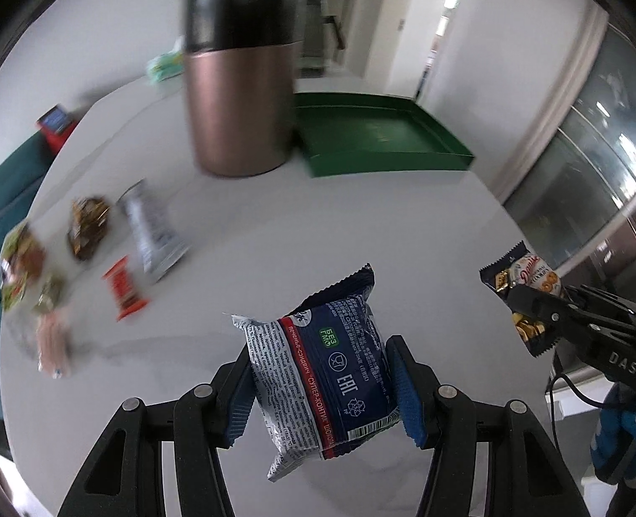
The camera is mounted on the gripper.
Q1. Let me know the depth of the copper bin @ <238, 100>. Don't use digits.
A1. nine inches

Q2. depth from camera for the green tray @ <377, 138>
Don't use digits.
A2. fifteen inches

Q3. From where this photo was taken, how far away is the red bar @ <125, 289>? Don't use digits.
A3. eight inches

Q4. Which one is more distant from the lens: the white table @ <364, 226> or the silver packet @ <152, 235>?
A4. the white table

Q5. Calculate the distance from the red bar @ <125, 289> to the white table @ <364, 226>. Don't use digits.
A5. ten inches

Q6. Given pixel <174, 174> and pixel <197, 352>, return the one closer to the camera.
A6. pixel <197, 352>

